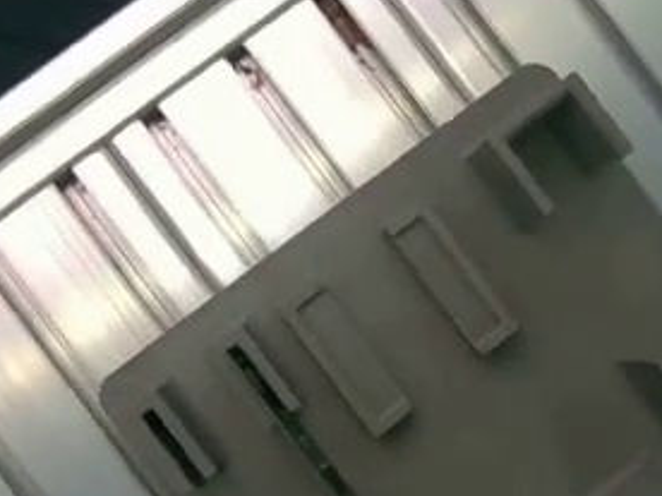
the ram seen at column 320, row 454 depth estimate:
33.8 cm
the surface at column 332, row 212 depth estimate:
34.8 cm
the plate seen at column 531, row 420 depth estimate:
34.3 cm
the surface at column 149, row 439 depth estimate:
32.0 cm
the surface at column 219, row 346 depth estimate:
32.2 cm
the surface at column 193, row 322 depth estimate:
34.3 cm
